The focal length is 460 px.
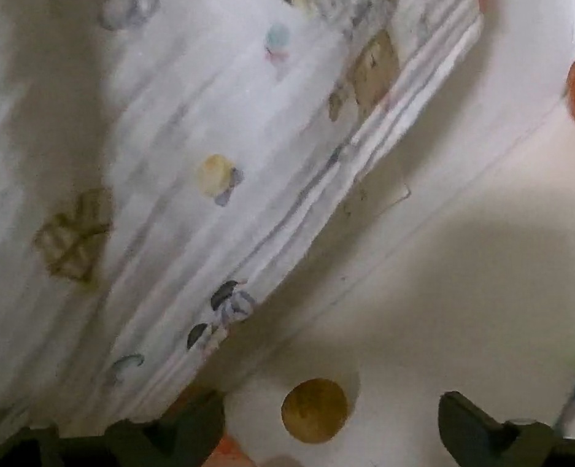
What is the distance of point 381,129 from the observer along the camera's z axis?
0.18 meters

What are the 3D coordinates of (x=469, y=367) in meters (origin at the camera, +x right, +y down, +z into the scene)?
(0.080, 0.059, 0.186)

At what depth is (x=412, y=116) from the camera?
192mm

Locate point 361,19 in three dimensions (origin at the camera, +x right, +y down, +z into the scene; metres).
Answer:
(0.025, -0.080, 0.155)

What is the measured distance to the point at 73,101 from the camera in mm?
129

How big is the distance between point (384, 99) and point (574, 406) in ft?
0.48

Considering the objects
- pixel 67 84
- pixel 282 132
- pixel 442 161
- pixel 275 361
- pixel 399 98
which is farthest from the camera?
pixel 442 161

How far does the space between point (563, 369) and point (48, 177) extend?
8.26 inches

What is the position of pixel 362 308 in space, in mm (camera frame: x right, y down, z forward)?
(39, 39, 234)

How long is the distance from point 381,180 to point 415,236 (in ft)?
0.13

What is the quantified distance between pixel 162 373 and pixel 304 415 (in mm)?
61

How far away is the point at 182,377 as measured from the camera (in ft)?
0.60

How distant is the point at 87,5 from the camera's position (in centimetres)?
12.4

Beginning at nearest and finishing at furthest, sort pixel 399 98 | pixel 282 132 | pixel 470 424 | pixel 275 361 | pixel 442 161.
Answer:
pixel 470 424 → pixel 282 132 → pixel 399 98 → pixel 275 361 → pixel 442 161

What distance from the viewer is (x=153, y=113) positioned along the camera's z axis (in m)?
0.15

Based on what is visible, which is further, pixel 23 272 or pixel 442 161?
pixel 442 161

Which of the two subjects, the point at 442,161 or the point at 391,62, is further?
the point at 442,161

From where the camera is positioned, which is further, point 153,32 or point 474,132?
point 474,132

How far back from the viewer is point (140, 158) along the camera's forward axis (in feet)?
0.50

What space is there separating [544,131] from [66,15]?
0.30m

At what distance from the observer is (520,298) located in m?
0.20

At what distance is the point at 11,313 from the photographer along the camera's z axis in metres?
0.13

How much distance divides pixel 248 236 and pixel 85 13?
0.10m
